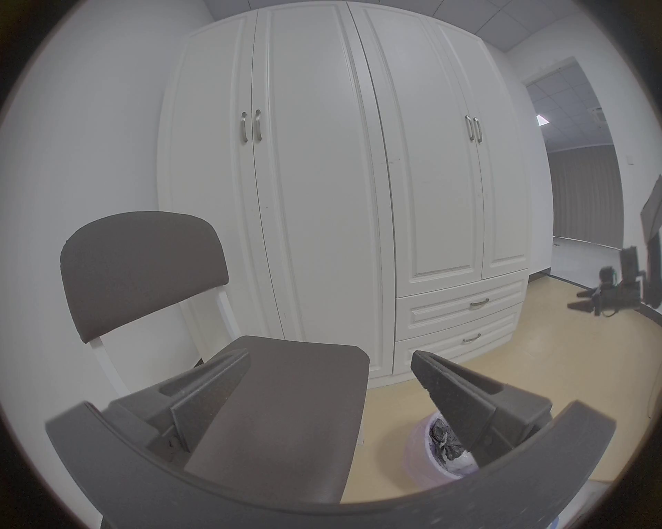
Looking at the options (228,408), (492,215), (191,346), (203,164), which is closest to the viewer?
(228,408)

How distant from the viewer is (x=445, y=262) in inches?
22.53

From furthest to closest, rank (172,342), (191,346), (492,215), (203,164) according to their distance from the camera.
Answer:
(191,346)
(172,342)
(492,215)
(203,164)

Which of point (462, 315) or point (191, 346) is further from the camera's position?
point (191, 346)

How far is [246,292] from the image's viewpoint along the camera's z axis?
556 mm

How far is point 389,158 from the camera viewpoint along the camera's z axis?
1.595ft

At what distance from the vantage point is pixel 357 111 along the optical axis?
0.445 metres

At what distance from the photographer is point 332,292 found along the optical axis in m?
0.571

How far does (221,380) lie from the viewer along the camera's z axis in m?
0.065

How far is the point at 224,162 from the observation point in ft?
1.501

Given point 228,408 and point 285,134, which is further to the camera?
point 285,134

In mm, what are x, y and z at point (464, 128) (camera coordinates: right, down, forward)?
(501, -510, 462)

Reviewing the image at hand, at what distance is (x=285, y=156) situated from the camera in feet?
1.538

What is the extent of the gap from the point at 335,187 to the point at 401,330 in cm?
54.4

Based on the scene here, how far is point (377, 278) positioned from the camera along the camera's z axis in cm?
56.9

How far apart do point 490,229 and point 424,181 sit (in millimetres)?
358

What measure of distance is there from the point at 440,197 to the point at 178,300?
0.792m

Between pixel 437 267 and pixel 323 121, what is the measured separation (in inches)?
23.87

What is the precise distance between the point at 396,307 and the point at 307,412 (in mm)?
462

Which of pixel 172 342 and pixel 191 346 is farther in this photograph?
pixel 191 346

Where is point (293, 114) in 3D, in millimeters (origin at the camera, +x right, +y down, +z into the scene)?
(-112, -460, 438)

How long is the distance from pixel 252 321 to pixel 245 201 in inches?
15.67

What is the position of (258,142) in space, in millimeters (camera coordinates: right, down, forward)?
(-216, -370, 452)
